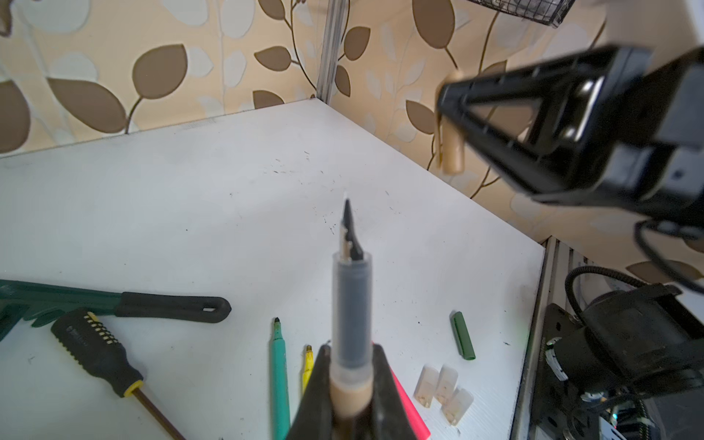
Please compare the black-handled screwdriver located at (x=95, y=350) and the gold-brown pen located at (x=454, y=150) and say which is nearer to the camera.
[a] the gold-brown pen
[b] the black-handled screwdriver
a

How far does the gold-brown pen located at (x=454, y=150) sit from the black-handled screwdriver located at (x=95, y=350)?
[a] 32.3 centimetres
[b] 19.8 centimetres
a

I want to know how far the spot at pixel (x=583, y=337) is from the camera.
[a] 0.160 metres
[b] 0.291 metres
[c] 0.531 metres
b

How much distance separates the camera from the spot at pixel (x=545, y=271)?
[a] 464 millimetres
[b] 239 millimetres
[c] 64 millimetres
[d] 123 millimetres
a

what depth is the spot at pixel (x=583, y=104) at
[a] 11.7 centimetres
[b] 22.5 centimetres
a

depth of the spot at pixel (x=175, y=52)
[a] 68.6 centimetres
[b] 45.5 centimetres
b

